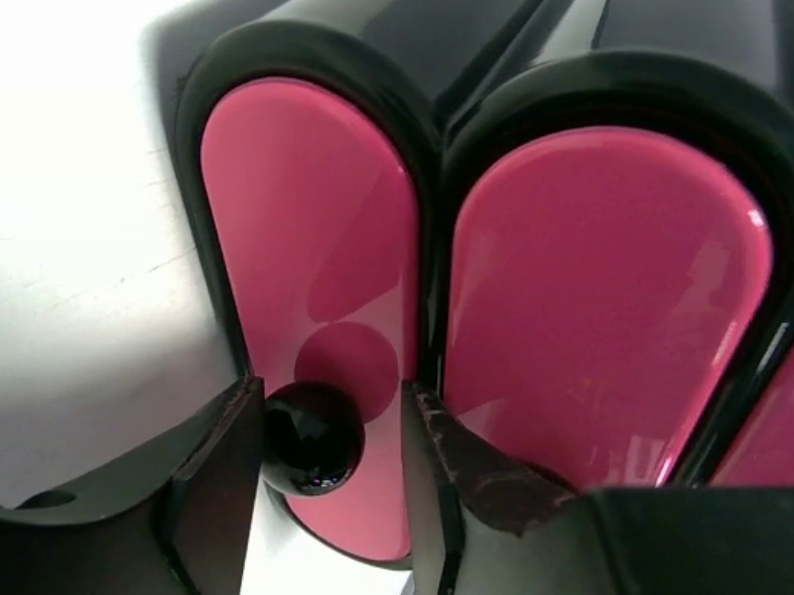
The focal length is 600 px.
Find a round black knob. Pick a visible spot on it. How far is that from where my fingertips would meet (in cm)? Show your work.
Where the fingertips would meet: pixel (330, 390), depth ≈ 14.9 cm
Round black knob: pixel (314, 427), depth ≈ 15.1 cm
Forward = object depth - fingertip depth = 15.1 - 14.9 = 0.2 cm
Right of the fingertips ≈ -0.4 cm
Down from the fingertips ≈ 1.0 cm
Straight-line distance = √(forward² + right² + down²) = √(0.2² + (-0.4)² + 1.0²) = 1.1 cm
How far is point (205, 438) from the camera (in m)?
0.10
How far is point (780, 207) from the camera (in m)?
0.09
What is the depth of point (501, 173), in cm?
9.7
